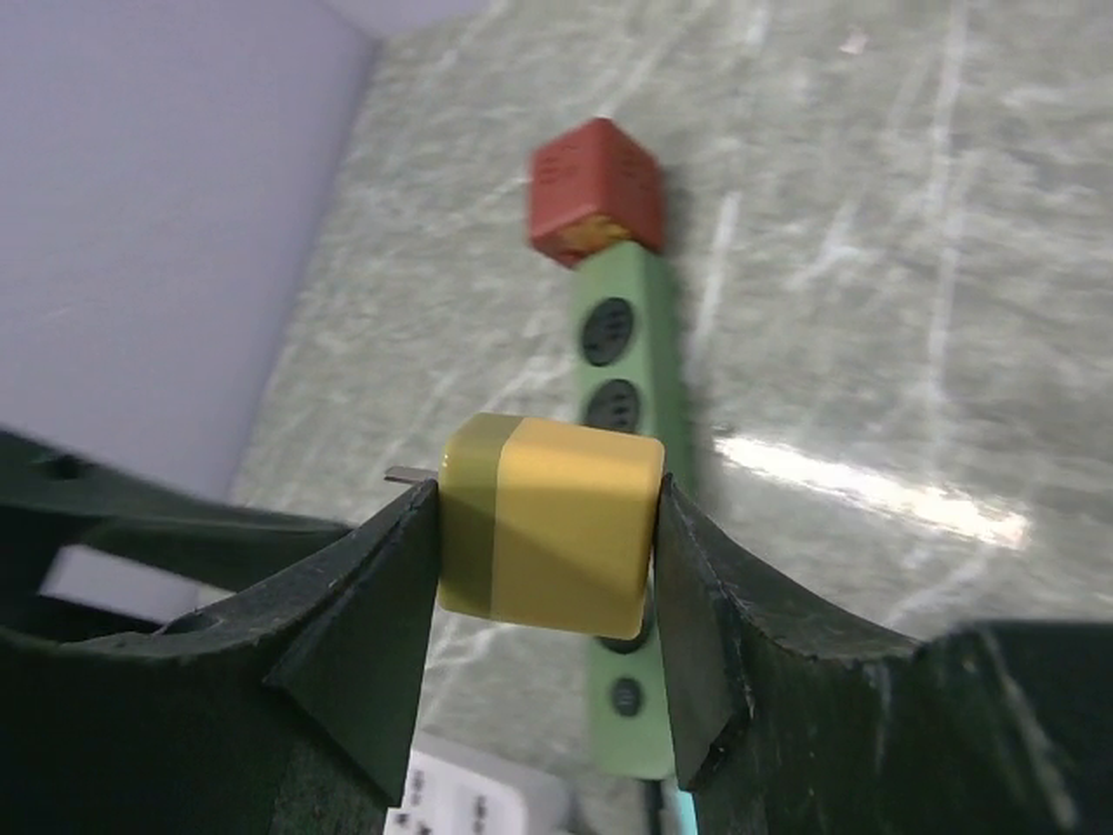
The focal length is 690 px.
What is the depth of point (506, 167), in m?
0.484
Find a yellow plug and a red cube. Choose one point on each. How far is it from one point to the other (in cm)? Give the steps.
Yellow plug: at (546, 500), depth ≈ 13.5 cm
Red cube: at (597, 195), depth ≈ 33.3 cm
Difference across the image ≈ 12.5 cm
Depth difference = 33.3 - 13.5 = 19.8 cm
Straight-line distance = √(difference across the image² + depth difference²) = √(12.5² + 19.8²) = 23.4 cm
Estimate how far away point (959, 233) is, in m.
0.270
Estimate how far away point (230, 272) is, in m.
0.669
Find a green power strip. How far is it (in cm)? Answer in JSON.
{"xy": [623, 296], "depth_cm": 34.2}
